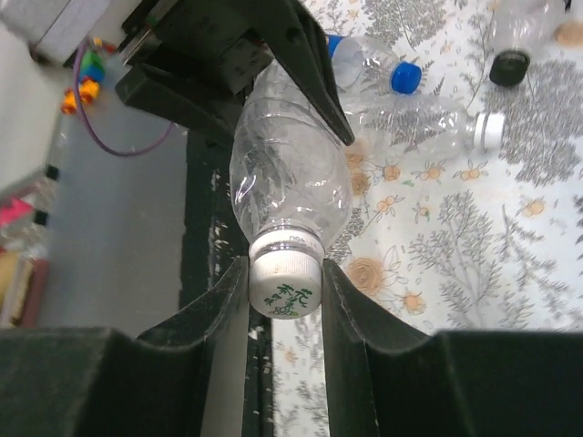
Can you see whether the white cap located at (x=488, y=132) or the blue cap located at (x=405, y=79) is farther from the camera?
blue cap
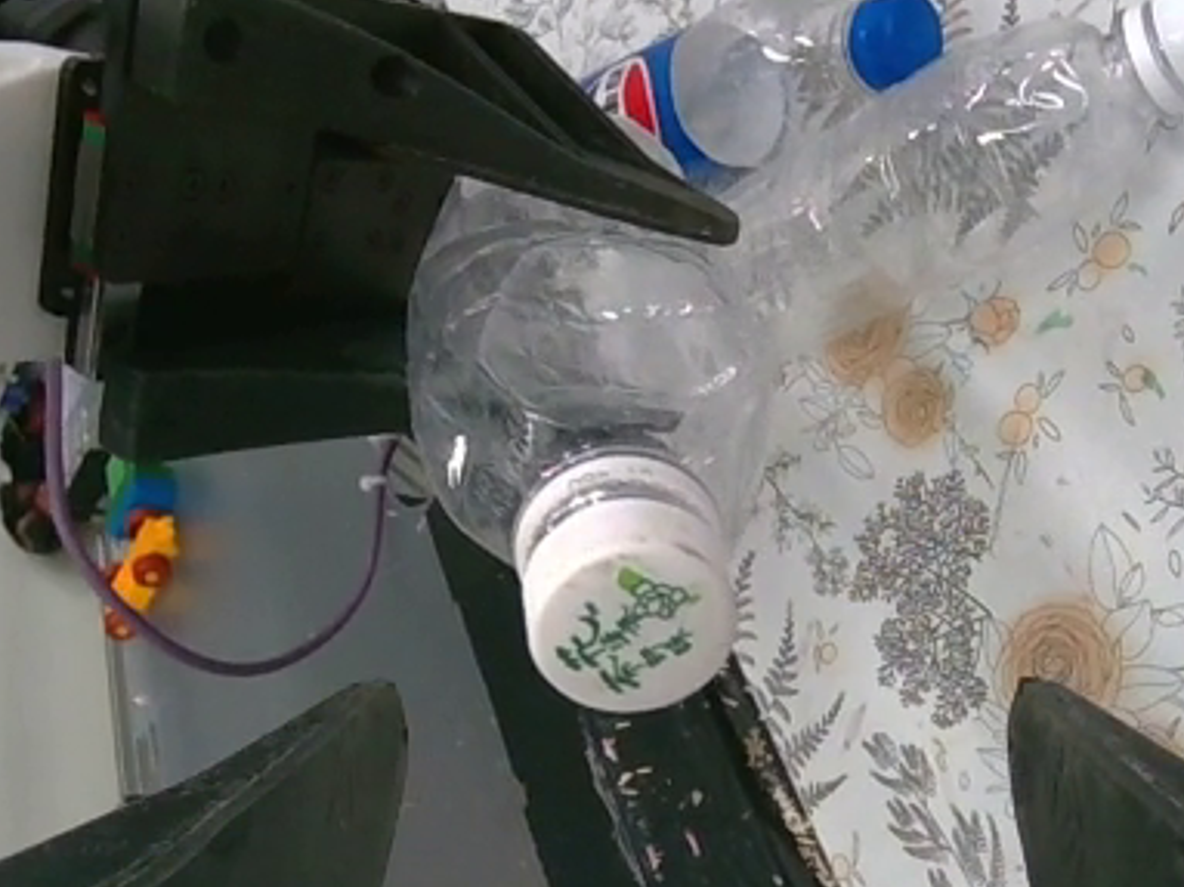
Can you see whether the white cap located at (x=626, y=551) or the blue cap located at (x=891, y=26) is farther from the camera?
blue cap
